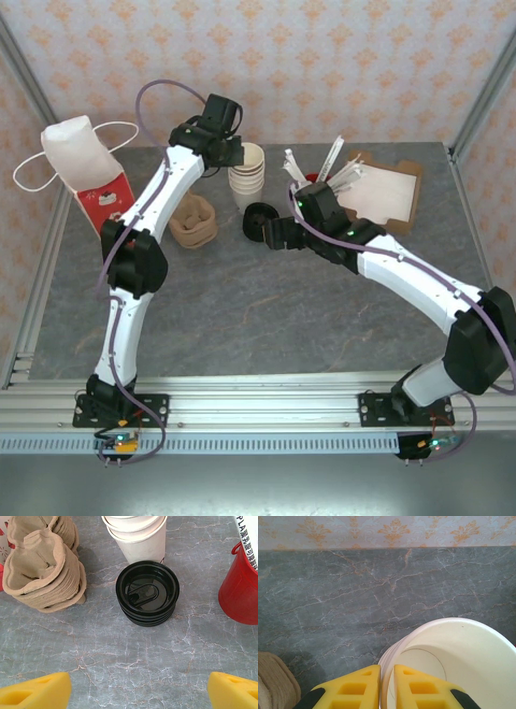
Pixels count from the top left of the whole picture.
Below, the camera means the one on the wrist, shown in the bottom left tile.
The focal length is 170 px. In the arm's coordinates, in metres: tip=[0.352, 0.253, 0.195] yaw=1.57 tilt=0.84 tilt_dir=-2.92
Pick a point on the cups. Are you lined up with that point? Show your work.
Cups: at (136, 535)
Spot straight below the gripper: (166, 679)
Gap right in the image ≈ -0.021 m
Gap up in the image ≈ 0.192 m
Image right, in the arm's axes = (cos(yaw), sin(yaw)) = (cos(1.57), sin(1.57)) = (0.001, 1.000)
Image up, in the arm's axes = (-sin(yaw), cos(yaw)) = (-1.000, 0.001)
Move = gap right · image right + gap up · image up = -0.021 · (0.001, 1.000) + 0.192 · (-1.000, 0.001) = (-0.192, -0.021) m
Target = tip + move = (0.352, 0.253) + (-0.192, -0.021) = (0.160, 0.232) m
Distance to move = √((-0.192)² + (-0.021)²) = 0.193 m
Lined up (within 0.02 m)? 0.193 ≥ 0.02, so no
